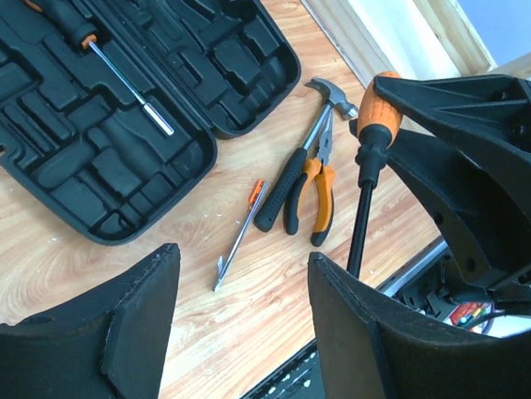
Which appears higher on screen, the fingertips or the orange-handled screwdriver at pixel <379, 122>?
the orange-handled screwdriver at pixel <379, 122>
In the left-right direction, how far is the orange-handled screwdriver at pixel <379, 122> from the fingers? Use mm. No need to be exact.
right 74
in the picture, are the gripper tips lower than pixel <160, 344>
no
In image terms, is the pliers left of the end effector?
no
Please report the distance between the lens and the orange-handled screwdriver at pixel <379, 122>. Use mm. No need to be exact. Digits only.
202
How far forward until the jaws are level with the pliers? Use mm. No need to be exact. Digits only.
215
